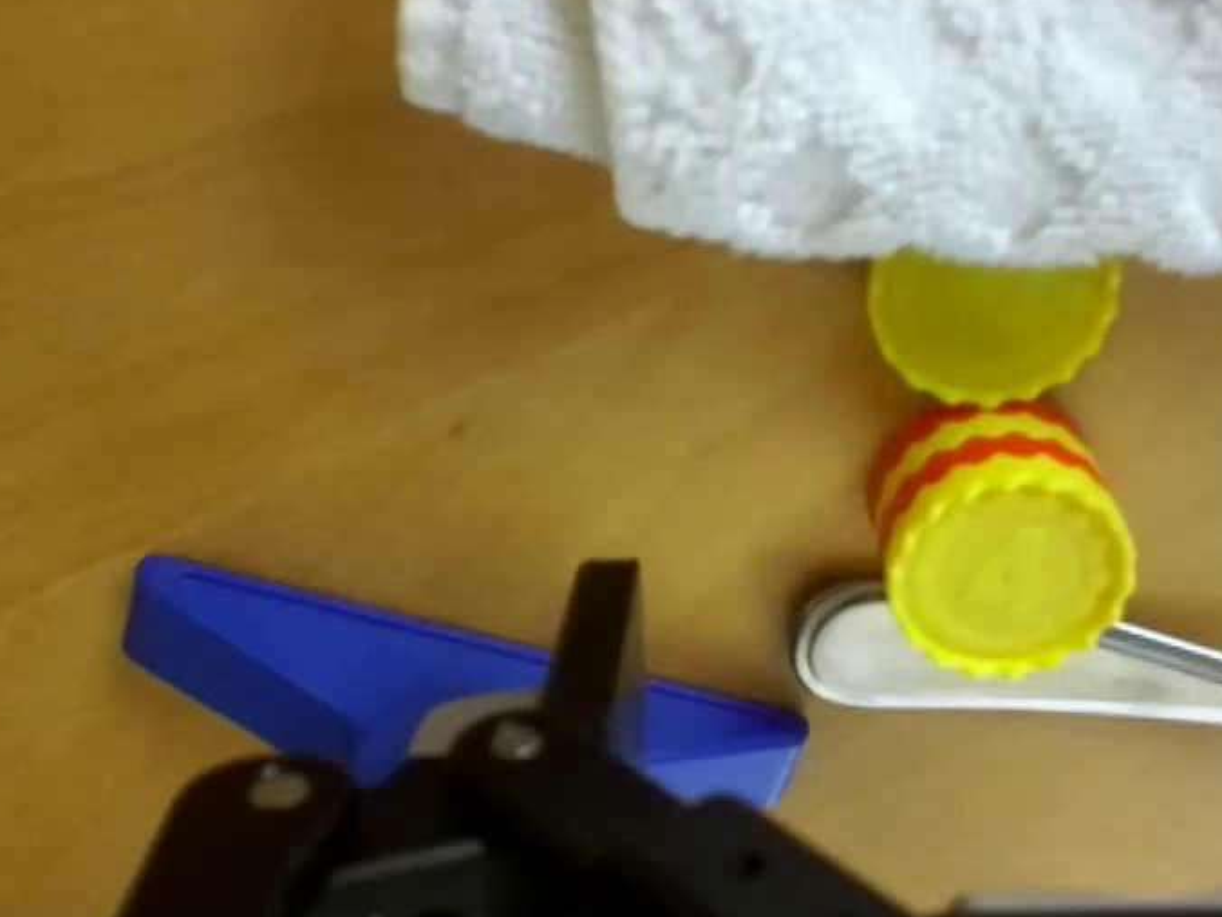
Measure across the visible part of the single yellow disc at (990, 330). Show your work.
Real size ≈ 3.0 cm
Edge pixels: (869, 324), (1104, 336)
Size in pixels = √((1104 - 869)² + (336 - 324)²) = 235 px
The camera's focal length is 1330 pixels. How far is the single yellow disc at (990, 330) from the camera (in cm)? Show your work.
Depth = focal length × real size / size in pixels = 1330 × 3.0 / 235 = 17.0 cm
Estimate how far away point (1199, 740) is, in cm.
22.1
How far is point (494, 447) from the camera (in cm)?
18.2
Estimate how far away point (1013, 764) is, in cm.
22.1
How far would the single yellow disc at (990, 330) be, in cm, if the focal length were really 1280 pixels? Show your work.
Depth = focal length × real size / size in pixels = 1280 × 3.0 / 235 = 16.3 cm
